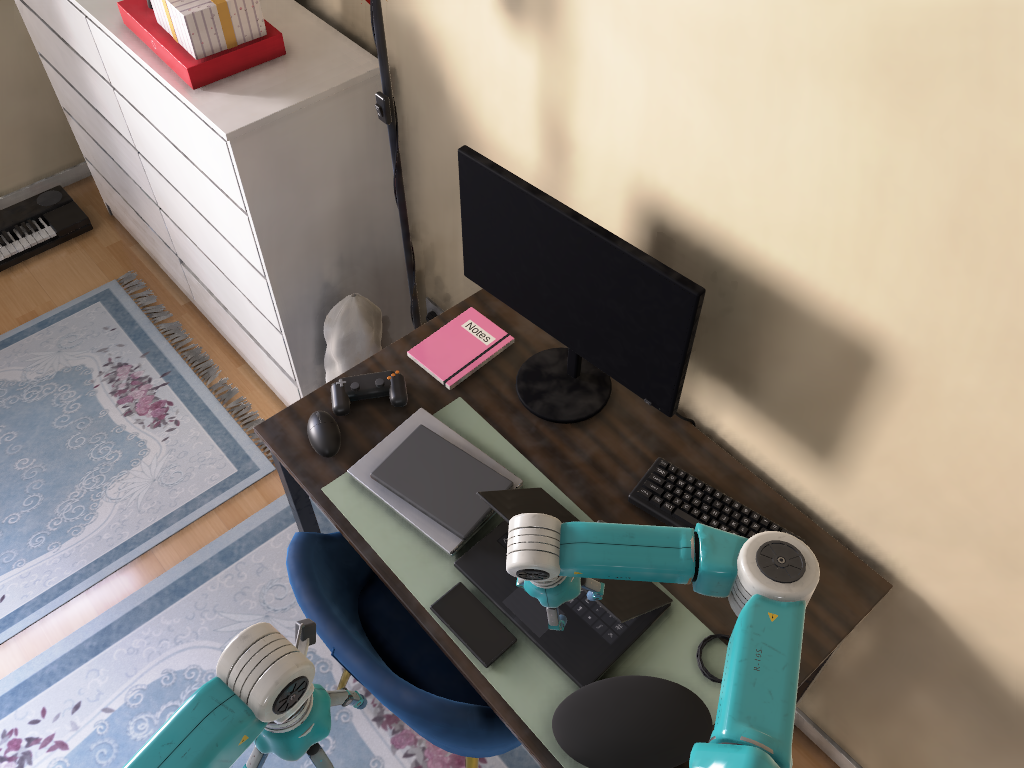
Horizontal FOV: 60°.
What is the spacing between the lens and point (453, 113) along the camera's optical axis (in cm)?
192.5

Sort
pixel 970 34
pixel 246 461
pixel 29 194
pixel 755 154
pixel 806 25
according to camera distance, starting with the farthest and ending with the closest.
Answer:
pixel 29 194 > pixel 246 461 > pixel 755 154 > pixel 806 25 > pixel 970 34

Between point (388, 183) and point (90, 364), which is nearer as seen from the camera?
point (388, 183)

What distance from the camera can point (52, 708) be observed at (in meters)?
2.166

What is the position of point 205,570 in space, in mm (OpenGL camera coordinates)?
(-826, -503, -2402)

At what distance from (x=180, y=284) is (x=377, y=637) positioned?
169.1cm

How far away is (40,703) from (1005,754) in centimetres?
212.4

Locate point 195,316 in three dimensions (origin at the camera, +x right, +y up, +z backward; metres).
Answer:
(-1.068, 0.228, -3.006)

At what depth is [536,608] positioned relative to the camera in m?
1.523

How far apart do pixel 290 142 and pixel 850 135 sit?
122.3 cm

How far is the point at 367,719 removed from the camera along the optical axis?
84.72 inches

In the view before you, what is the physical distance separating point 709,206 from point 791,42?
32.8 cm

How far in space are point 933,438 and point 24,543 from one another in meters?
2.293

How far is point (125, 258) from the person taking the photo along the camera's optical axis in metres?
3.185

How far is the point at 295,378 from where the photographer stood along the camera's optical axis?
2463 millimetres

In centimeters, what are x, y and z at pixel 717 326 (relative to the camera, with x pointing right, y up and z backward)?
(37.2, 10.4, -161.4)

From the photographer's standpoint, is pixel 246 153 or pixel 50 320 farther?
pixel 50 320

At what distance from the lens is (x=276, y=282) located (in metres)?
2.173

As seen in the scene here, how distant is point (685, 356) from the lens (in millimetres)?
1477

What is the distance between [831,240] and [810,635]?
0.668 meters

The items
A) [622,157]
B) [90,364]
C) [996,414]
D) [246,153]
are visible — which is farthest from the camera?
[90,364]

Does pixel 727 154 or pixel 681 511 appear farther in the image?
pixel 681 511

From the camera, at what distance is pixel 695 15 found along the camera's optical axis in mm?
1286
